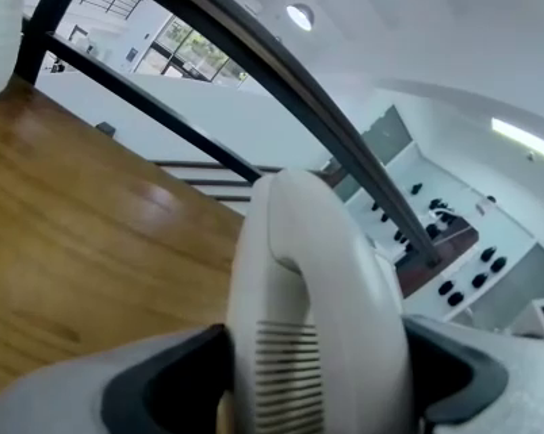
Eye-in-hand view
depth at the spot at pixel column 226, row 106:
186.1 centimetres
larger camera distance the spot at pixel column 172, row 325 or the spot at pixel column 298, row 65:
The spot at pixel column 298, row 65
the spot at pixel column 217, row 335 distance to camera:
8.9 centimetres
